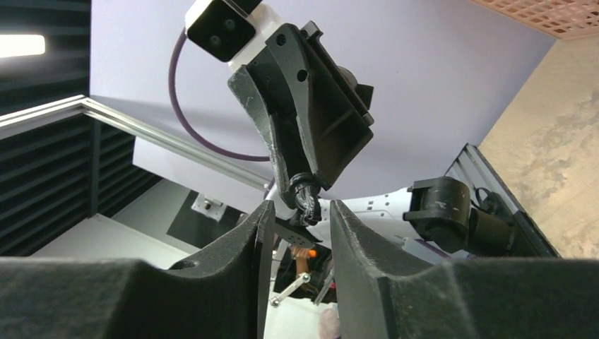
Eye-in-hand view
- What's the distance from my viewpoint to point x=183, y=52? Reply in plain English.
- 69 centimetres from the camera.
- what depth is point x=322, y=289 at
Reply in plain English.
- That's 163 centimetres.
- For this image, determine the depth of point x=251, y=251. Reply in plain English.
- The depth is 9 centimetres.
- If you measured straight from point x=75, y=43 to point x=54, y=219 with a ruler, what would you get? Reply in plain English.
- Best guess: 167 centimetres.
- Compute the depth of point x=54, y=219 in camera coordinates. Reply in plain English.
- Around 290 centimetres.
- Along the viewing direction, how far away is point x=66, y=203? Reply in plain English.
- Close to 302 centimetres.
- What's the distance to point x=35, y=249 from the camera position? Reply in plain English.
- The depth is 291 centimetres.
